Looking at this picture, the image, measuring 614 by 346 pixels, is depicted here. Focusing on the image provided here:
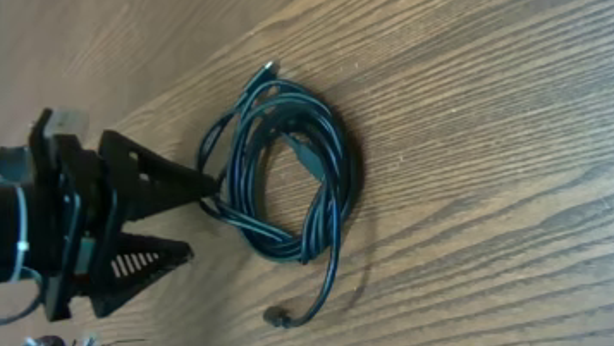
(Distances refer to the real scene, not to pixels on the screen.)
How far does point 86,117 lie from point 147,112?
0.493 feet

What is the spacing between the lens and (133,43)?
0.58 metres

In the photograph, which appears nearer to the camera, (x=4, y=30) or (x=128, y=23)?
(x=128, y=23)

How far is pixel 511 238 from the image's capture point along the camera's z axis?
261 millimetres

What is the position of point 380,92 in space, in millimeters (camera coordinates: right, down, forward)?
(45, -48, 328)

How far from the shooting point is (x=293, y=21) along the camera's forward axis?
392 millimetres

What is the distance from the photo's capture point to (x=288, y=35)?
0.40 metres

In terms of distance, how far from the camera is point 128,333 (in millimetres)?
553

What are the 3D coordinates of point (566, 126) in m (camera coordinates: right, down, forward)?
(0.118, -0.021, 0.243)

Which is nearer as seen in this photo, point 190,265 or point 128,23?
point 190,265

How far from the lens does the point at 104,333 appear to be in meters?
0.59

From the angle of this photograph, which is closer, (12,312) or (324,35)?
(324,35)

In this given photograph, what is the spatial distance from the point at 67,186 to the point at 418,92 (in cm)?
20.2

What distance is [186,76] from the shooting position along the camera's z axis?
496 millimetres

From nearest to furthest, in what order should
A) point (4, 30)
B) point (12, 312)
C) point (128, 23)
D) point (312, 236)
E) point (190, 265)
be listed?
point (312, 236) → point (190, 265) → point (128, 23) → point (12, 312) → point (4, 30)

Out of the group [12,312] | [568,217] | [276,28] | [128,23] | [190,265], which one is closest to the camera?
[568,217]

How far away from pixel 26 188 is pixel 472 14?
264mm

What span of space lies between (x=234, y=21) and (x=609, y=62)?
295mm

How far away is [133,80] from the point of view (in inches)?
22.64

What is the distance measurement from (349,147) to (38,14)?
65.9cm

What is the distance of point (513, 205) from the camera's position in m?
0.26

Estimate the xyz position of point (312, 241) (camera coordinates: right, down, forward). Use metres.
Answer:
(0.004, 0.043, 0.350)

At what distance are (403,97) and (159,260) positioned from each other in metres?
0.21
